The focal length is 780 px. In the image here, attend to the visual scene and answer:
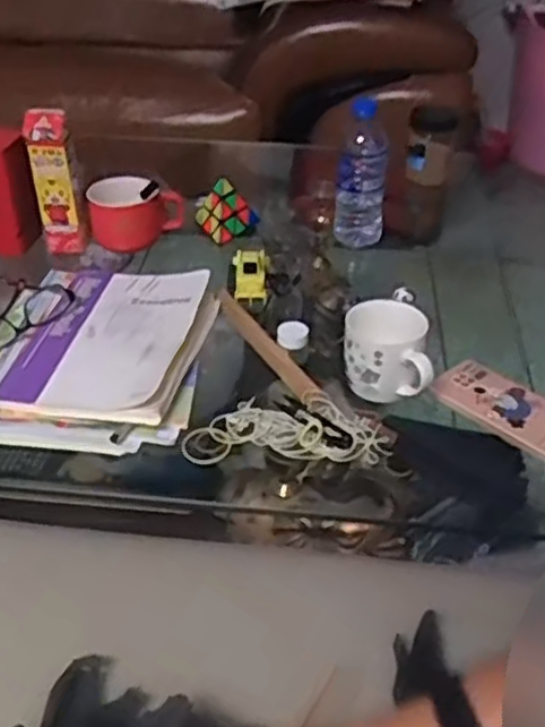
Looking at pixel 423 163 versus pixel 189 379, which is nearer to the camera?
pixel 189 379

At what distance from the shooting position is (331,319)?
1.360m

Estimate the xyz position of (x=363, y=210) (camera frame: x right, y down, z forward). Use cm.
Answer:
(12.9, -21.7, 110.7)

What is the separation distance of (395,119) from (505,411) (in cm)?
70.9

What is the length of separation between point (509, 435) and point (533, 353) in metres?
1.151

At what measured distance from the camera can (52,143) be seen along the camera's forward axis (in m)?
0.998

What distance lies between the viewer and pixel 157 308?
902mm

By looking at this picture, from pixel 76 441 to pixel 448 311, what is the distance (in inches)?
50.34

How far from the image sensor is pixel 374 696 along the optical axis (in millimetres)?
578

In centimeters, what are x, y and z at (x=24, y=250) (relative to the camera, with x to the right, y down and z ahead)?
(-35.0, -15.9, 110.1)

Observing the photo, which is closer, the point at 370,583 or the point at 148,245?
the point at 370,583

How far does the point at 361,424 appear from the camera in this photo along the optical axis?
30.47 inches

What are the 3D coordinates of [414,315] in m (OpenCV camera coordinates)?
(0.147, -0.050, 0.804)

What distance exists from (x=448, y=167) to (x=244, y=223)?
1.400ft

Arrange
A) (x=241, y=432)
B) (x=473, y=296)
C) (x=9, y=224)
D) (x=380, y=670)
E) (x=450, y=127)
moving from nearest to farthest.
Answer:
(x=380, y=670), (x=241, y=432), (x=9, y=224), (x=450, y=127), (x=473, y=296)

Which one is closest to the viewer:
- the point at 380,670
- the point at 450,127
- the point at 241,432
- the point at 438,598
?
the point at 380,670

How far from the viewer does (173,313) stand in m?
0.887

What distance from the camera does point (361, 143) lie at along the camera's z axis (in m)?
1.060

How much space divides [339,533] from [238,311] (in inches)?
11.24

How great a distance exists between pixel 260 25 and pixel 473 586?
1.786 meters

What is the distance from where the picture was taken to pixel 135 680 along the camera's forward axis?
619 mm

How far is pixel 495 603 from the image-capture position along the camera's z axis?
68.6cm

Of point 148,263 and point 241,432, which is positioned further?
point 148,263
